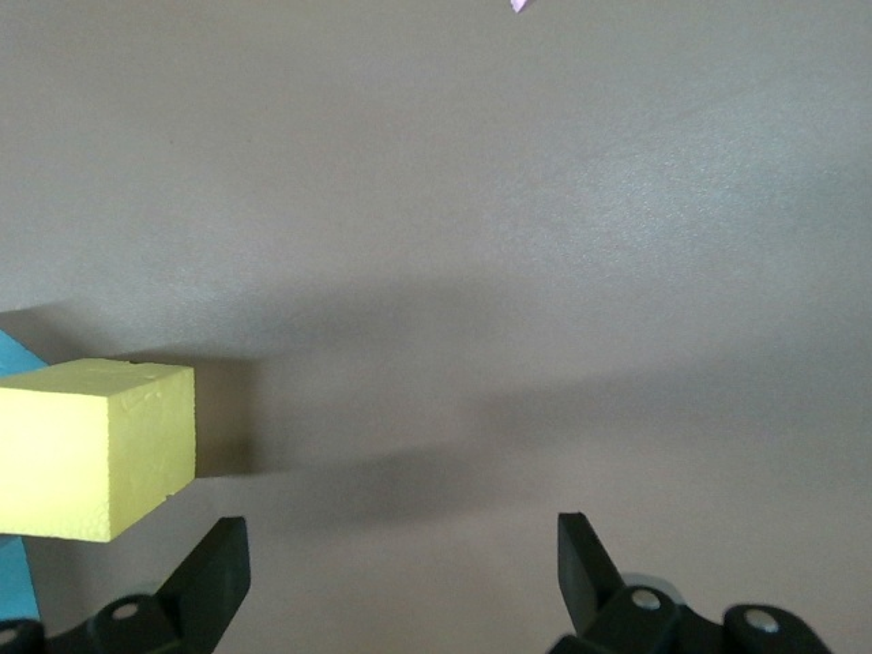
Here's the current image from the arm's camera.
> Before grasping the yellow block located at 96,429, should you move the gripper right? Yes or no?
no
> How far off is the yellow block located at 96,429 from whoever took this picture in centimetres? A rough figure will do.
20 cm
